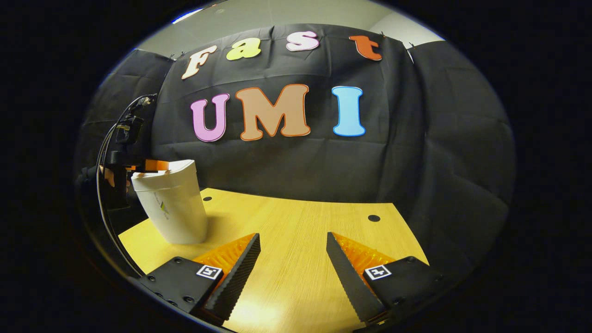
Between pixel [312, 239] and pixel [330, 158], the one lying at greater depth is pixel [330, 158].
Seen from the camera, pixel [272, 78] lies further off than pixel [402, 233] by about 7in.
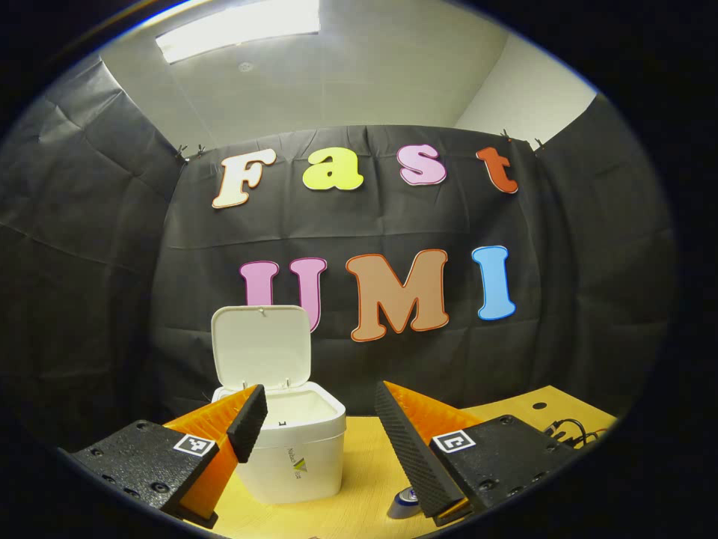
Between pixel [291, 442] and pixel [417, 328], the one lying at greater depth is pixel [417, 328].
Seen from the camera, pixel [327, 101] lies further off than pixel [407, 183] by about 27in.
